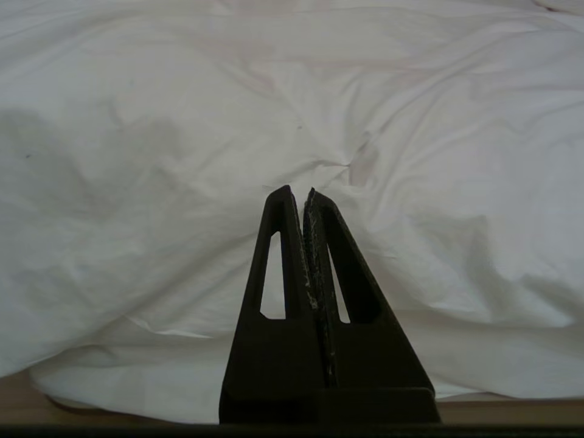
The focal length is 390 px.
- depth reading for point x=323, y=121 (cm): 35.9
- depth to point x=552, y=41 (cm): 58.4
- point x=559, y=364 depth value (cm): 47.6
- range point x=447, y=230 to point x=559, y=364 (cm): 28.0
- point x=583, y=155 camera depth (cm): 38.3
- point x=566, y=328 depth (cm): 43.1
